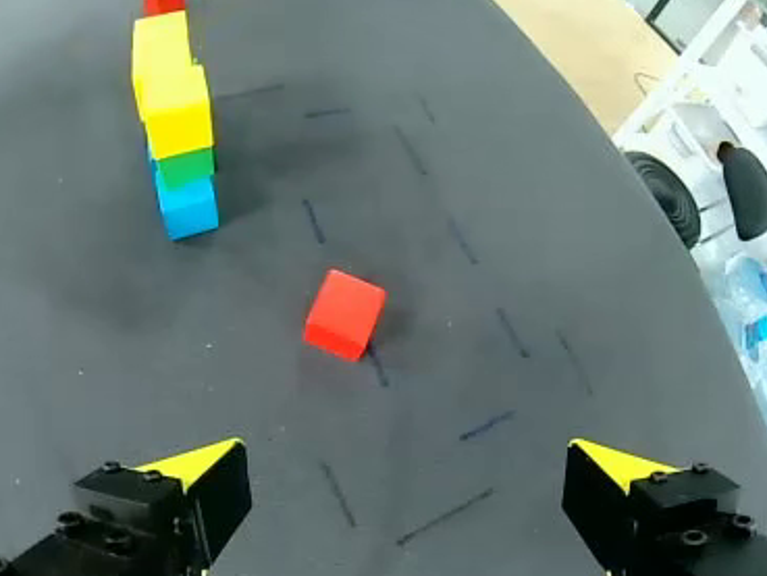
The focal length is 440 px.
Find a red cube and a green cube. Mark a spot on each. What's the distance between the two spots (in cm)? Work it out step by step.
Red cube: pixel (341, 319), depth ≈ 20.2 cm
Green cube: pixel (186, 167), depth ≈ 18.6 cm
Difference in the image plane ≈ 10.7 cm
Depth difference = 20.2 - 18.6 = 1.6 cm
Distance = √(difference in the image plane² + depth difference²) = √(10.7² + 1.6²) = 10.8 cm
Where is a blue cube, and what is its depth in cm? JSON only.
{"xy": [190, 213], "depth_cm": 20.8}
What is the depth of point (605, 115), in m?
1.671
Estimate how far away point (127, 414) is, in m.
0.177
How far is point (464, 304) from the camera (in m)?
0.257
